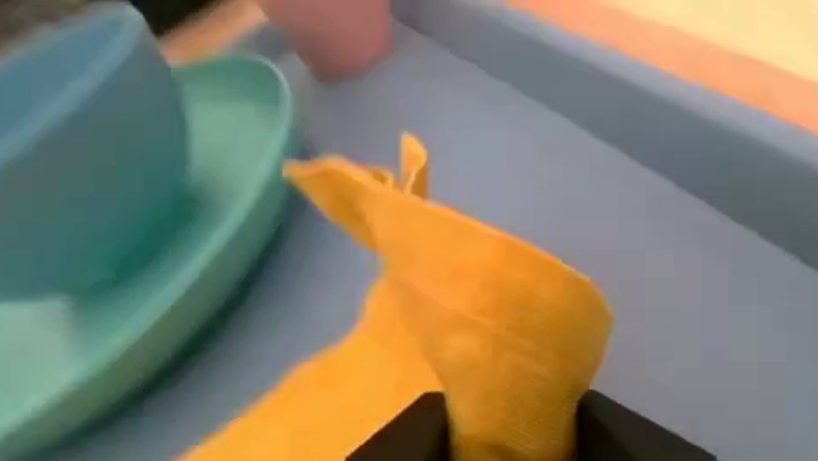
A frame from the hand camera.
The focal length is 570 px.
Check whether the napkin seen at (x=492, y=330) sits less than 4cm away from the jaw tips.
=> Yes.
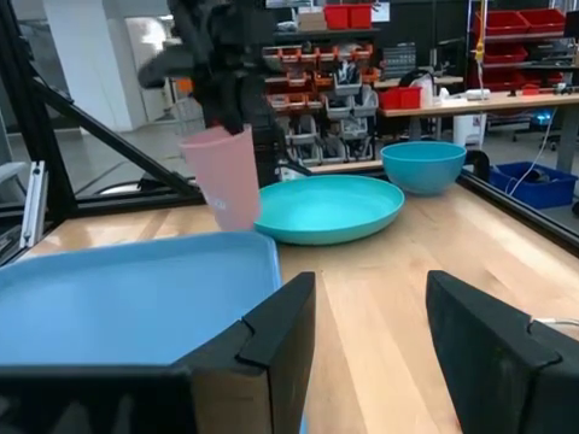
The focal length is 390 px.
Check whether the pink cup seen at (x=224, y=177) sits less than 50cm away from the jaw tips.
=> Yes.
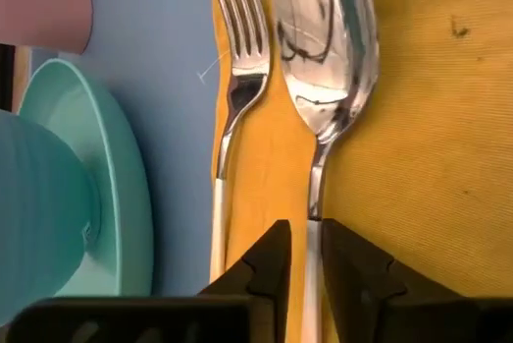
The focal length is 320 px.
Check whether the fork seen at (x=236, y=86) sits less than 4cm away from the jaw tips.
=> No.
